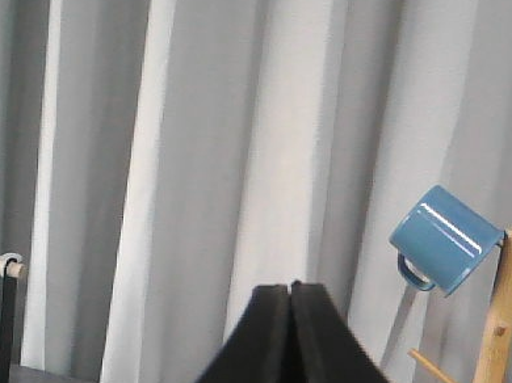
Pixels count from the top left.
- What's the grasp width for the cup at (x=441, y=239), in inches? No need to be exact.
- 3 inches.
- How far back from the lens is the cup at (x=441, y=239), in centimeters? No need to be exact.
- 52 centimeters.
